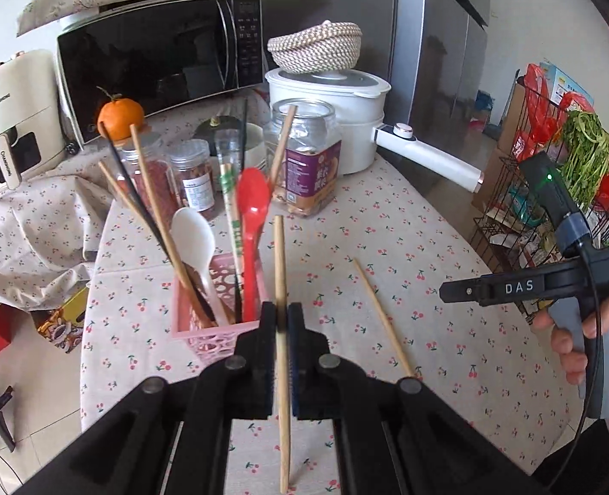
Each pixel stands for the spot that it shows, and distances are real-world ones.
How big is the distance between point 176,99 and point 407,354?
0.607 m

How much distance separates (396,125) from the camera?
0.399m

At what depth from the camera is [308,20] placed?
53.0cm

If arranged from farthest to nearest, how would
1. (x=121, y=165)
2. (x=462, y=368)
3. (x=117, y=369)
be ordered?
1. (x=462, y=368)
2. (x=117, y=369)
3. (x=121, y=165)

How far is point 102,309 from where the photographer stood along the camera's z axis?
264 millimetres

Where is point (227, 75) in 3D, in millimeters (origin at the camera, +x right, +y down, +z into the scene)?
(-164, -386, 482)

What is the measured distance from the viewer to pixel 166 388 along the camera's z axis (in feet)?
0.206

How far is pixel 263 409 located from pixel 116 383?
0.261m

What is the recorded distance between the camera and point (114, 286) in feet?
0.950

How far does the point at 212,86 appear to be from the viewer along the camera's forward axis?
0.482m

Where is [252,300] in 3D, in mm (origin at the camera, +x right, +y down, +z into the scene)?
(-43, 44, 214)

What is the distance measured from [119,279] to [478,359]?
1.584 feet

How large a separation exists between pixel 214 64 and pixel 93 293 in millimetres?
508

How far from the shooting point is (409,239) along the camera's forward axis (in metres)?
0.389

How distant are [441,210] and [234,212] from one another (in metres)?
0.974

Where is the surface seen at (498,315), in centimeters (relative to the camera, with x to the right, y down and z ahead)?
(27.8, 9.6, 29.0)

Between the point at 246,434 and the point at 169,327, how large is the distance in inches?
5.91

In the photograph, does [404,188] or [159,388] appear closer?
[159,388]

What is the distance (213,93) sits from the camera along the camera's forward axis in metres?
0.496

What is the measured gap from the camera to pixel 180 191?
0.345 m

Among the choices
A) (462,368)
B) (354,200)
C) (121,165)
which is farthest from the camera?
(354,200)

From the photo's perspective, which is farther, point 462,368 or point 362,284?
point 362,284

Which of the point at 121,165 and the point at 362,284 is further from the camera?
the point at 362,284
